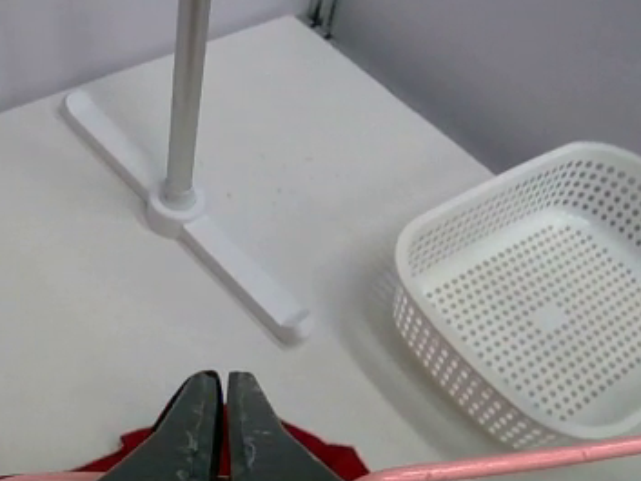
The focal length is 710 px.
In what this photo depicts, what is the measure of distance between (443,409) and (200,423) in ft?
1.737

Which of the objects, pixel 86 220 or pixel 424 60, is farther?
pixel 424 60

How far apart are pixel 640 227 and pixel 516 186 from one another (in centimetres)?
15.2

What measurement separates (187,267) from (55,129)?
0.223 meters

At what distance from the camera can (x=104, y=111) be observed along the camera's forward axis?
0.750 meters

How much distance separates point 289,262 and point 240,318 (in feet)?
0.280

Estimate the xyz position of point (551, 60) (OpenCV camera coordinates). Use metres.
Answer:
(0.247, -0.195, 0.822)

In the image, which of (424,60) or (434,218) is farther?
(424,60)

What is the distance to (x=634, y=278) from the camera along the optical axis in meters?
0.769

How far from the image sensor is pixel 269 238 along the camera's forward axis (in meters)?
0.694

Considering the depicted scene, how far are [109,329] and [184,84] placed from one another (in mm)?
211

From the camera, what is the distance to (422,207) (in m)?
0.776

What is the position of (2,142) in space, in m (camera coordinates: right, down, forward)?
(-0.322, -0.102, 0.692)

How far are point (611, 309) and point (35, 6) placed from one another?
640 millimetres

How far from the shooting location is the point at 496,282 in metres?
0.721

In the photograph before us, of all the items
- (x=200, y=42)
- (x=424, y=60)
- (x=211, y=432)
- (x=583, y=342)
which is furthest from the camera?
(x=424, y=60)

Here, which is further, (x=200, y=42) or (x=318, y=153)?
(x=318, y=153)

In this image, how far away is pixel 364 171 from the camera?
0.793 meters

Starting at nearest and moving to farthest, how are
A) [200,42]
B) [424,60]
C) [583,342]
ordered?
[200,42] → [583,342] → [424,60]

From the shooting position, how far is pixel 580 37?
0.791 metres

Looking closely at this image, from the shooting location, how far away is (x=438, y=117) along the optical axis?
95.0 centimetres

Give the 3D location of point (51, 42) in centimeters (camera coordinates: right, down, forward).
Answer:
(-28.0, -20.7, 72.2)

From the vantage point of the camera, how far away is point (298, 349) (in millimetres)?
616
